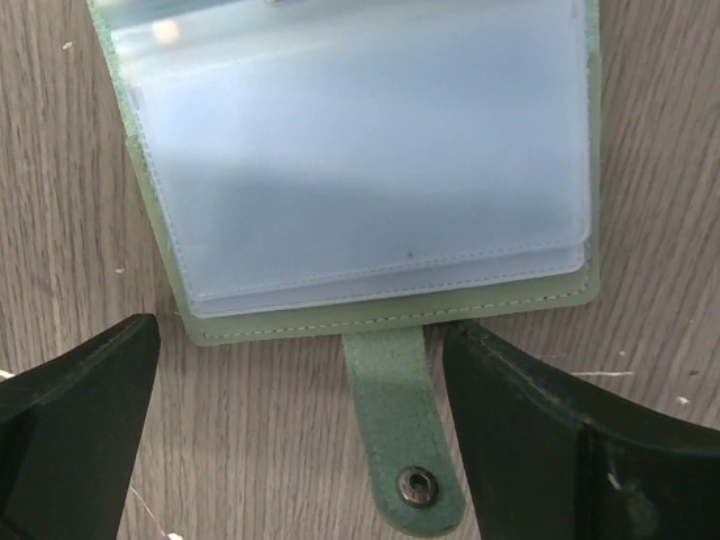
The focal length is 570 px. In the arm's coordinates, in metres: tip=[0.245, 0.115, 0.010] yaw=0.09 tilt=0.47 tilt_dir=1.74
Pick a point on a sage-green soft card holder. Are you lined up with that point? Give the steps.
Sage-green soft card holder: pixel (361, 115)
Going straight down, the gripper lands at: (295, 327)
Offset right in the picture ~ 0.014 m
Offset up in the picture ~ 0.057 m
Picture right, in the arm's axes = (cos(yaw), sin(yaw)) = (cos(0.09), sin(0.09)) = (0.996, 0.090)
Picture up, in the arm's axes = (-sin(yaw), cos(yaw)) = (-0.090, 0.996)
Move = offset right * picture right + offset up * picture up = 0.014 * (0.996, 0.090) + 0.057 * (-0.090, 0.996) = (0.009, 0.058) m
Goal = tip + move = (0.245, 0.115) + (0.009, 0.058) = (0.254, 0.173) m
Length of the move = sqrt(0.009**2 + 0.058**2) = 0.059 m
Lined up (within 0.02 m)? 0.059 >= 0.02, so no
